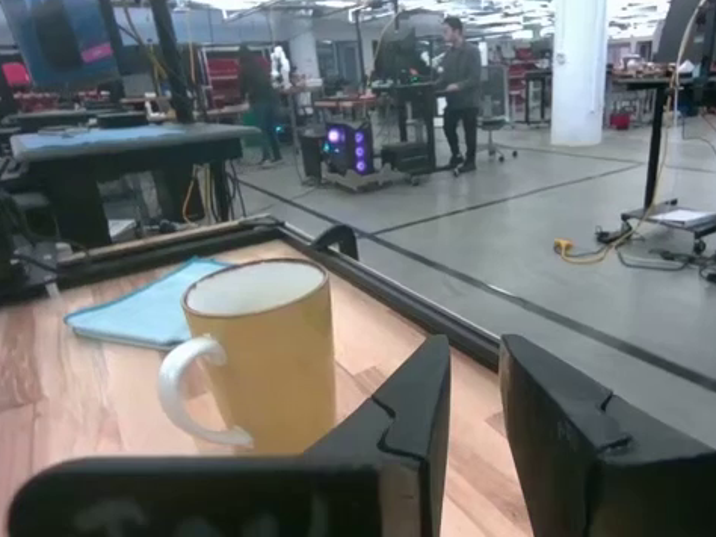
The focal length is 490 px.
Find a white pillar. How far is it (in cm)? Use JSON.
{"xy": [580, 46], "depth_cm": 500.8}
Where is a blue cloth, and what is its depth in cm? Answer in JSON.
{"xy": [141, 319], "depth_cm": 53.5}
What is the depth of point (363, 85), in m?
4.875
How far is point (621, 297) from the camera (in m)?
2.414
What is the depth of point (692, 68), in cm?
269.4
